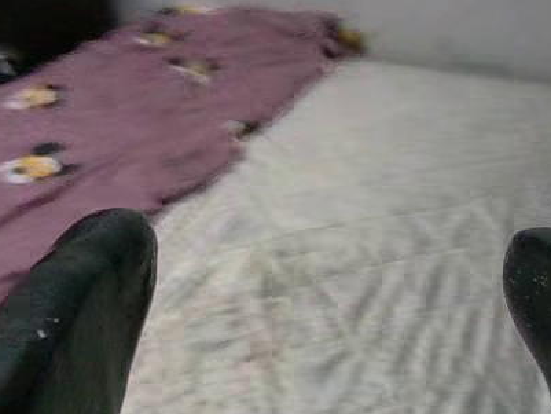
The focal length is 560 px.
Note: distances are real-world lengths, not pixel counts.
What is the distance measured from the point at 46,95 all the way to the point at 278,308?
0.770 m

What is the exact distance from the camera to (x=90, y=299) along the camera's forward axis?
72mm

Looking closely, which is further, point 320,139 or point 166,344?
point 320,139

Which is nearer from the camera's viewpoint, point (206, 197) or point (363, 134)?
point (206, 197)

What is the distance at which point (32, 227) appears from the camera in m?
0.723

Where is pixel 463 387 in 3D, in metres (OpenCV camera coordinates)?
(0.176, 0.168, 0.516)

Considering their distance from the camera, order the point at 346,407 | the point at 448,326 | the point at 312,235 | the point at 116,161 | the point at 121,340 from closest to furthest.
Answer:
the point at 121,340 → the point at 346,407 → the point at 448,326 → the point at 312,235 → the point at 116,161

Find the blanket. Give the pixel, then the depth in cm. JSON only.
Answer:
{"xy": [62, 140], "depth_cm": 96.0}

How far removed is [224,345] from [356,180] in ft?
1.243

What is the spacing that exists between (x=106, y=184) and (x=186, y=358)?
0.356 m

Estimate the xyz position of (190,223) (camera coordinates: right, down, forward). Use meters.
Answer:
(-0.115, 0.022, 0.764)

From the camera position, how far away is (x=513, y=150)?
928 millimetres

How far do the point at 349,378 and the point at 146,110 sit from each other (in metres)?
0.695

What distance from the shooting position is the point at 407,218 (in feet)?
2.498

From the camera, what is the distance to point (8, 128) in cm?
101.4

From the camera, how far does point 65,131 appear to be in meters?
0.991

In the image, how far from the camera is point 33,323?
6.4 centimetres

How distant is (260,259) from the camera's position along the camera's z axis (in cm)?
69.3
